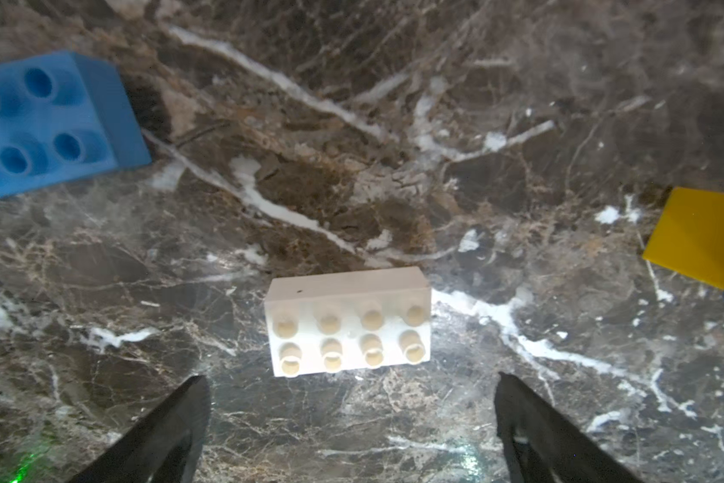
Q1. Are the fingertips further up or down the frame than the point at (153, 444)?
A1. In the frame, the fingertips appear further up.

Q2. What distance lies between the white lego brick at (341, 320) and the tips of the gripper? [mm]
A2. Close to 24 mm.

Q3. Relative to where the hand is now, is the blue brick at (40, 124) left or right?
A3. The blue brick at (40, 124)? left.

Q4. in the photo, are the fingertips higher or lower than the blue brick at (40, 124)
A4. The fingertips are lower in the photo.

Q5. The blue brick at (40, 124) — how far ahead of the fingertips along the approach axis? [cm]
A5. About 2.7 cm, forward only.

